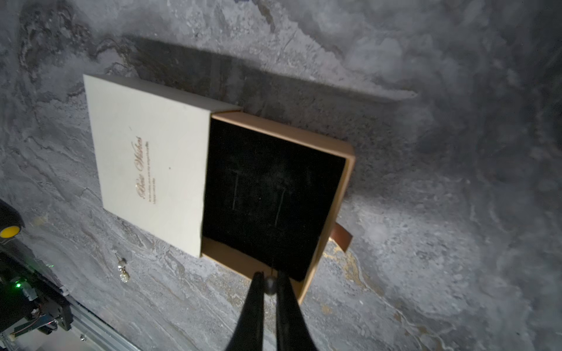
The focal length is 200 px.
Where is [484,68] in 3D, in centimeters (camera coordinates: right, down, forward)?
(9.2, -4.2, 8.5)

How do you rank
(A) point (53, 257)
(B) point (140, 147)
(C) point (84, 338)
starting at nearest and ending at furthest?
1. (B) point (140, 147)
2. (A) point (53, 257)
3. (C) point (84, 338)

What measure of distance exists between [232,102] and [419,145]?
10.9cm

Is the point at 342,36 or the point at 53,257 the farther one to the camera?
the point at 53,257

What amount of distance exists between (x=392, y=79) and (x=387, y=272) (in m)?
0.108

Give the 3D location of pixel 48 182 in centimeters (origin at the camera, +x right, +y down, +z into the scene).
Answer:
(-28.1, 1.2, 24.5)

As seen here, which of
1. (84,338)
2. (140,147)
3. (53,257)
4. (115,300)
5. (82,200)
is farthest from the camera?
(84,338)

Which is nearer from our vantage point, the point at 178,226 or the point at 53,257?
the point at 178,226

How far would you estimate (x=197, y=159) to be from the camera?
0.107 metres

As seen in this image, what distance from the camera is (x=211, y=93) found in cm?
13.2

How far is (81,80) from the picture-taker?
0.172 meters

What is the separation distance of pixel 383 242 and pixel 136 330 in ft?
1.153

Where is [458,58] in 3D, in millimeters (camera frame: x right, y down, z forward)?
(82, -47, 86)

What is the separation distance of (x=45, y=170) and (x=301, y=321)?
33.8 cm

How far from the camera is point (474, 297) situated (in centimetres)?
11.2

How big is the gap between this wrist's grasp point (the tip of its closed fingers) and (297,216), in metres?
0.035

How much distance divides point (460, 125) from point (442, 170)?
21 mm

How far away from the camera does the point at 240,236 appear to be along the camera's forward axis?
13.3 centimetres

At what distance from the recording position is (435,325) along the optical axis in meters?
0.125

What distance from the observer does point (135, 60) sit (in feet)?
0.478

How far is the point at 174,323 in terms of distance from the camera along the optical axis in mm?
237

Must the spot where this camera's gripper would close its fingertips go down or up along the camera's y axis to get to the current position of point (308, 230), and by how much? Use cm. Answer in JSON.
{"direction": "up", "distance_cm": 2.0}

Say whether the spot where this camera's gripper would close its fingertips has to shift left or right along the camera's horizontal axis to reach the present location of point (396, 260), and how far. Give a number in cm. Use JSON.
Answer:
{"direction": "right", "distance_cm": 7.6}

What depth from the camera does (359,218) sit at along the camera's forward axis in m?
0.122

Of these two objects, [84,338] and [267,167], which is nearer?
[267,167]

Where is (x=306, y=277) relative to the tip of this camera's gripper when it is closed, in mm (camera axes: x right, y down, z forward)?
(18, 4, 14)
